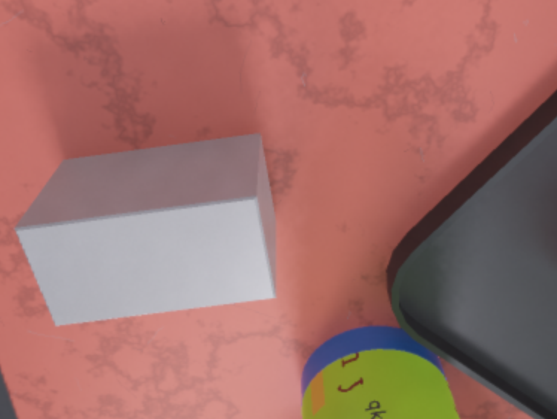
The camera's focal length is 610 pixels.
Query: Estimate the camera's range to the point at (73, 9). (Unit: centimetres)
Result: roughly 20.3 cm
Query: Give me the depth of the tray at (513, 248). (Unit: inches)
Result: roughly 9.7 in
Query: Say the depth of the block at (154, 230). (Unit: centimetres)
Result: roughly 18.8 cm
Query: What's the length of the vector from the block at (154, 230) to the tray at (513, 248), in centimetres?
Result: roughly 14.7 cm
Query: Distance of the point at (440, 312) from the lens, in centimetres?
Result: roughly 26.4 cm
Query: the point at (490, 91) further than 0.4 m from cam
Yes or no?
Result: no
